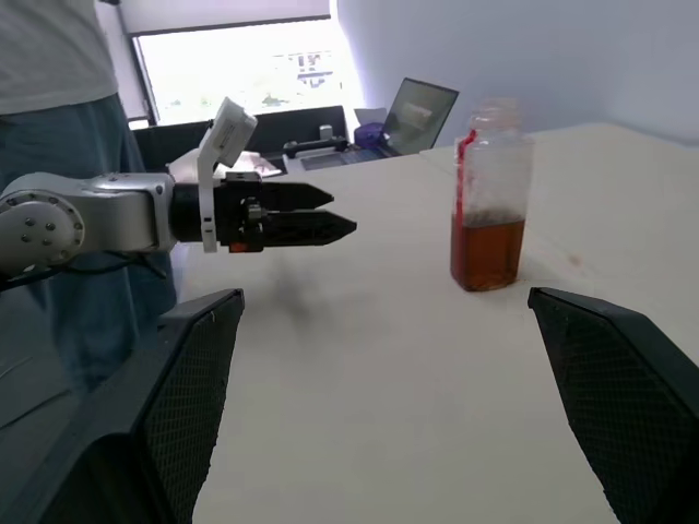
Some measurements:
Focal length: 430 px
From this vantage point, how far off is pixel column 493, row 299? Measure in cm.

Approximately 38 centimetres

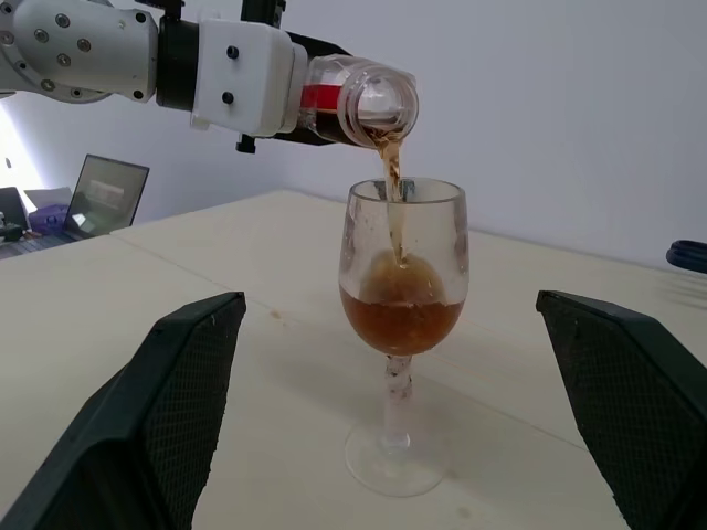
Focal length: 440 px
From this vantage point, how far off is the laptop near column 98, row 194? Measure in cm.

Approximately 108 centimetres

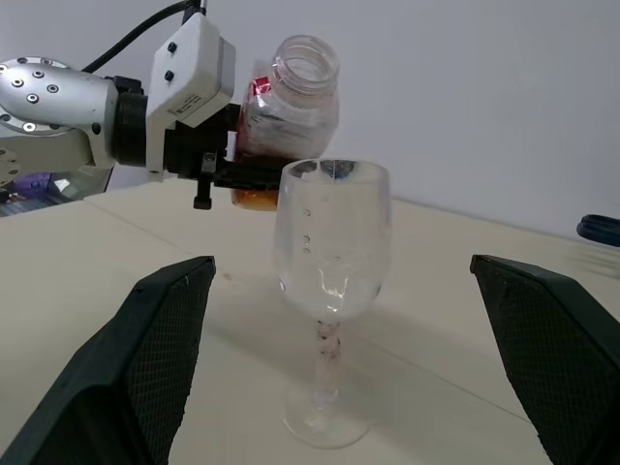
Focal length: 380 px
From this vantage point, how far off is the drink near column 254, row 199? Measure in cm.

Approximately 27 centimetres

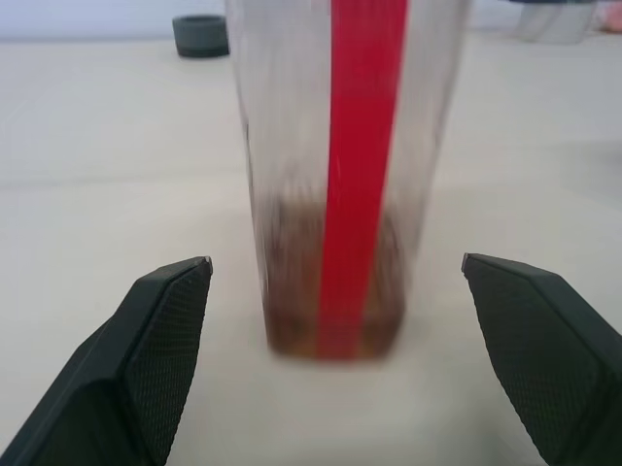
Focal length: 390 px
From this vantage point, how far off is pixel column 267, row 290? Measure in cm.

Approximately 12 centimetres

